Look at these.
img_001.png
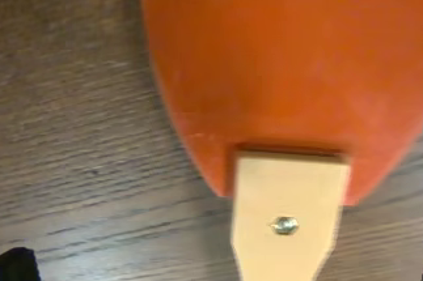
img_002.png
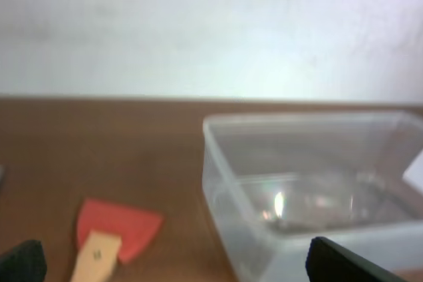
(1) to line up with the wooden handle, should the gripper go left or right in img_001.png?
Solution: right
